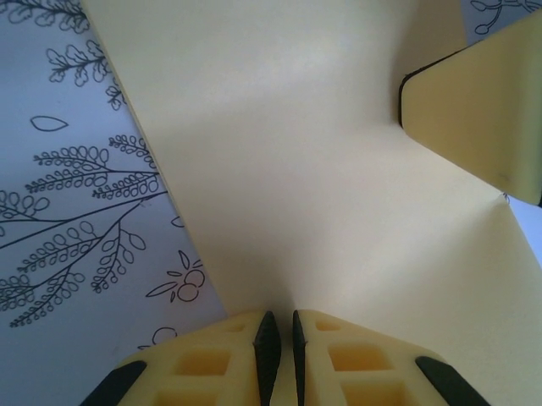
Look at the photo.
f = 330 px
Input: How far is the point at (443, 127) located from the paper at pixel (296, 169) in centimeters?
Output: That's roughly 3.7 centimetres.
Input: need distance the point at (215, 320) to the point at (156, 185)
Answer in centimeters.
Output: Just about 3.9 centimetres.
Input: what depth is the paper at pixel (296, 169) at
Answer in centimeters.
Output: Its depth is about 9.0 centimetres.
